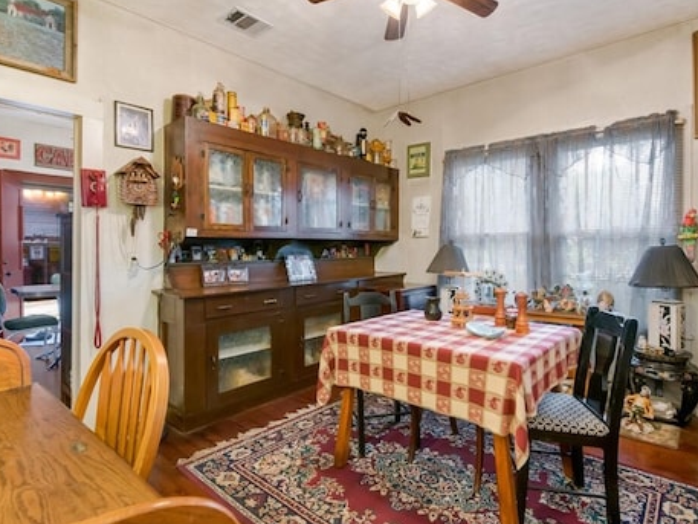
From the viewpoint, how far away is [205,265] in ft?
10.7

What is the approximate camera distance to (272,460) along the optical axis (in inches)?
95.2

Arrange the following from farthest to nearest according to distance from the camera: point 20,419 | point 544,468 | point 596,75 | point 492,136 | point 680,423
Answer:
point 492,136 > point 596,75 > point 680,423 > point 544,468 > point 20,419

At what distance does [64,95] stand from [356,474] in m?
2.92

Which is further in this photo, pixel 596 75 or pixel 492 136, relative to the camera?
pixel 492 136

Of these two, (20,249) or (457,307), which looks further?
(20,249)

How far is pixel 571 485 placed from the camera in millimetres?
2065

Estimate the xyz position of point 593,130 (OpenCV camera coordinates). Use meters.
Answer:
(2.03, -1.09, 3.17)

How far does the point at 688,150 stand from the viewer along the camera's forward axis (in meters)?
2.79

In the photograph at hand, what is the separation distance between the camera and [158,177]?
3.01m

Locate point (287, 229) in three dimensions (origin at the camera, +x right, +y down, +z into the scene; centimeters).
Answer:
(-53, -29, 360)

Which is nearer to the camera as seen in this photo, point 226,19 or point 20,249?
point 226,19

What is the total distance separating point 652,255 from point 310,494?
265 centimetres

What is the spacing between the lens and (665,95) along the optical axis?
287 centimetres

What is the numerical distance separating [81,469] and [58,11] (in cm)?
295

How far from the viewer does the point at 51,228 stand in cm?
548

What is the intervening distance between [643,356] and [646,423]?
1.46 ft

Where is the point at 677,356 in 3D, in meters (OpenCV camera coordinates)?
(2.25, 0.64, 2.64)

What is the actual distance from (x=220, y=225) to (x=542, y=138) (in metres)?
2.85

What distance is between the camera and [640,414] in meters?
2.69

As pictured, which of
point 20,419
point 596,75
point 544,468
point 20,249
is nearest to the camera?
point 20,419

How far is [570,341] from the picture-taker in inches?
83.5

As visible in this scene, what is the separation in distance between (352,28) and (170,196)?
1.86m
